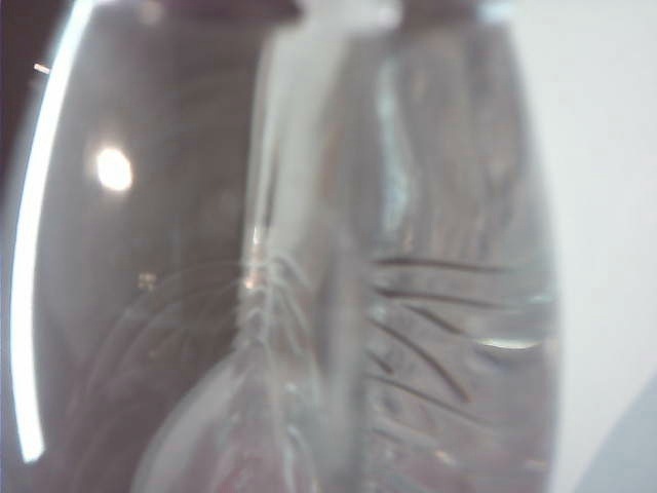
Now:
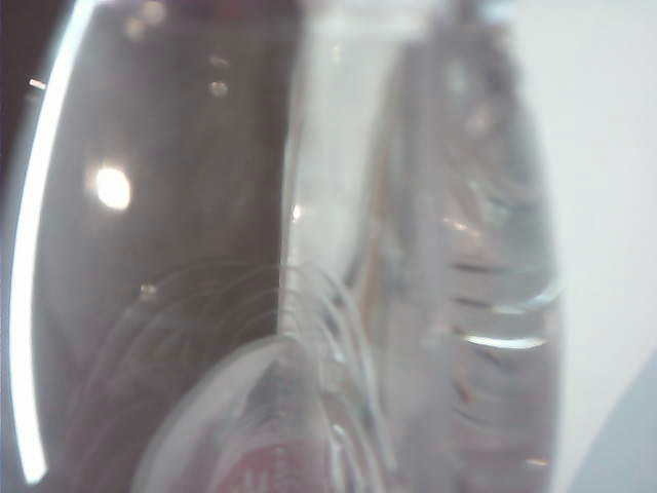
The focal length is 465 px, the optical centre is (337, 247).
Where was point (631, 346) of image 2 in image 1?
[631, 365]
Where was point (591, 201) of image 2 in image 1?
[597, 218]
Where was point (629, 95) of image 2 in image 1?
[641, 112]
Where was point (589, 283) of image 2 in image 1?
[591, 300]
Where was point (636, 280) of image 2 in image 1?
[639, 299]
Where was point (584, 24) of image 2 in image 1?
[598, 39]
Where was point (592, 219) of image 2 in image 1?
[597, 235]
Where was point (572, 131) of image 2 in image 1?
[581, 147]
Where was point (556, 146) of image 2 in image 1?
[564, 160]
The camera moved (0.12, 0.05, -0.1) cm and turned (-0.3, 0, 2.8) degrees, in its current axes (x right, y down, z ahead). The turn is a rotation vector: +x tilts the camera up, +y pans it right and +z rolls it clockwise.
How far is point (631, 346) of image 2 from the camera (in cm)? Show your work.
Same point in image 1: (631, 365)
Lens distortion: small
With the camera's turn undone = (631, 365) rotated by (0.3, 0, -2.8) degrees = (636, 348)
Shift in x = 636 - 631 = 5 px, too small to triangulate
Depth: about 17.2 cm
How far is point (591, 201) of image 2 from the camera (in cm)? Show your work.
Same point in image 1: (597, 218)
Lens distortion: small
With the camera's turn undone = (597, 218) rotated by (0.3, 0, -2.8) degrees = (595, 203)
Shift in x = 595 - 591 = 4 px, too small to triangulate
Depth: about 18.6 cm
